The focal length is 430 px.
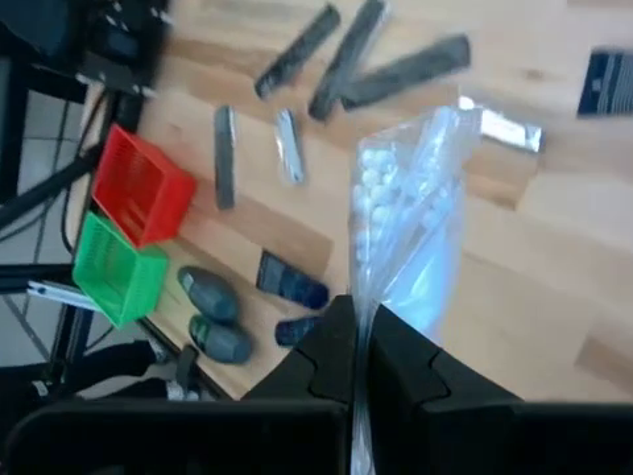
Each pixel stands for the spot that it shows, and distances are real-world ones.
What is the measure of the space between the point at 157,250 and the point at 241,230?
5.98 inches

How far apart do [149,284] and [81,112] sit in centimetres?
58.9

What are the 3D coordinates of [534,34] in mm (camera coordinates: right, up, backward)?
(169, 156, -330)

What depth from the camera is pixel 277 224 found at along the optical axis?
1.578 feet

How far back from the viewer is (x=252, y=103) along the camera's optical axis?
1.673 ft

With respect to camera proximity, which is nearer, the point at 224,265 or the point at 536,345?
the point at 536,345

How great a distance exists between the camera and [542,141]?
32.2 centimetres

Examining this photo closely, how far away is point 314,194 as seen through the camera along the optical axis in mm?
452

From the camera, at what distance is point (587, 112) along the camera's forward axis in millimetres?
307

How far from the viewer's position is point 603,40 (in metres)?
0.30

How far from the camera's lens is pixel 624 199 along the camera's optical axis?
0.29 metres

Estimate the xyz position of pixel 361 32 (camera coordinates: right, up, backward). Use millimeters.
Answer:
(45, 201, -420)

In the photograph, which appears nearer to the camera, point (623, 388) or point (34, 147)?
point (623, 388)

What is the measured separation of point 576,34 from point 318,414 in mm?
375

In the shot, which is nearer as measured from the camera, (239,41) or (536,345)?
(536,345)

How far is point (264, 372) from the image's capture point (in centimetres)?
48.5

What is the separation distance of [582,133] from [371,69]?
195 mm
